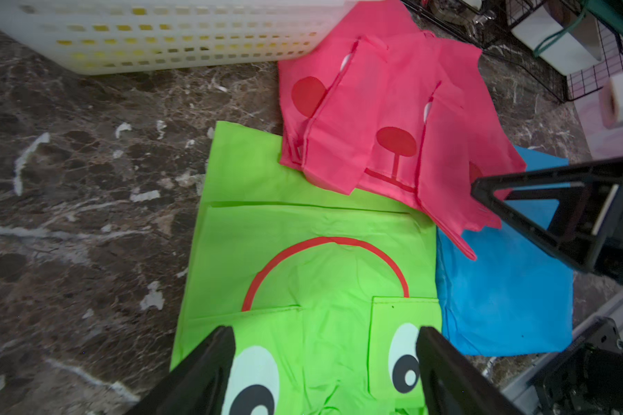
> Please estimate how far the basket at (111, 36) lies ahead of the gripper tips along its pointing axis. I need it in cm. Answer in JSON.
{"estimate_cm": 10.7}
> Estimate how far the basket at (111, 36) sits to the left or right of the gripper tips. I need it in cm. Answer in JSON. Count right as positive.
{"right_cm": -13.0}
